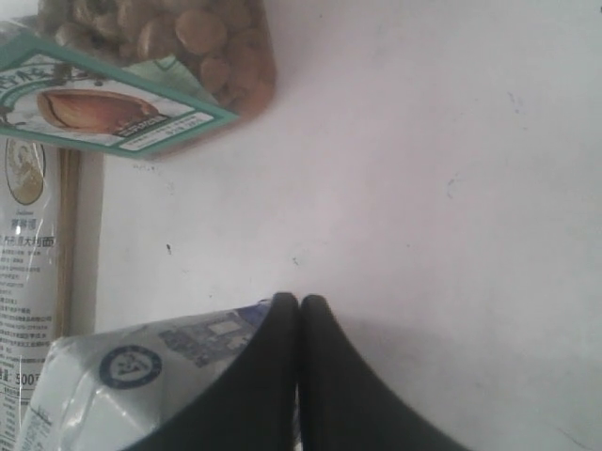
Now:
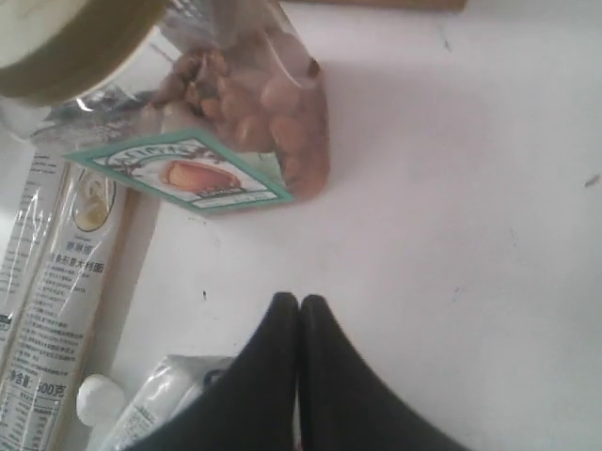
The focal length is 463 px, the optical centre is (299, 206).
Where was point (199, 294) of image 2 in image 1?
[164, 249]
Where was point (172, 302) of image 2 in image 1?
[137, 263]
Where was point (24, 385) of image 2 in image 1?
[5, 379]
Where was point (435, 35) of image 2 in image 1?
out of view
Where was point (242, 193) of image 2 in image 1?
[167, 121]
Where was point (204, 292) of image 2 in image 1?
[168, 246]
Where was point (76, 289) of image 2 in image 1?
[31, 270]
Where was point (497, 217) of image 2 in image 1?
[488, 80]
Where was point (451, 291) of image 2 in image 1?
[442, 188]
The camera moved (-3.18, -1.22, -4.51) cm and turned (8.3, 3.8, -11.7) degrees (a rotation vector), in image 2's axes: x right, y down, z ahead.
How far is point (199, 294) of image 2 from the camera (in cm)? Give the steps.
In image 1: (164, 249)
Lens distortion: small
With the camera's turn undone = (164, 249) rotated by (-8.3, -3.8, 11.7) degrees = (114, 286)
Disparity in x = 114 − 199 = -85 px
Pixels from centre = 114 − 299 = -185 px
Depth = (focal length × move right − pixels from centre × move ahead) ÷ disparity = (463 × (-3.18) − (-185) × (-4.51)) ÷ (-85) = (-1472.34 − 834.35) ÷ (-85) = -2306.69 ÷ (-85) = 27.1 cm
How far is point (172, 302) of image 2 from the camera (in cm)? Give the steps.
In image 1: (137, 263)
Lens distortion: small
With the camera's turn undone = (137, 263) rotated by (-8.3, -3.8, 11.7) degrees = (82, 295)
Disparity in x = 82 − 172 = -90 px
Pixels from centre = 82 − 299 = -217 px
Depth = (focal length × move right − pixels from centre × move ahead) ÷ disparity = (463 × (-3.18) − (-217) × (-4.51)) ÷ (-90) = (-1472.34 − 978.67) ÷ (-90) = -2451.01 ÷ (-90) = 27.2 cm
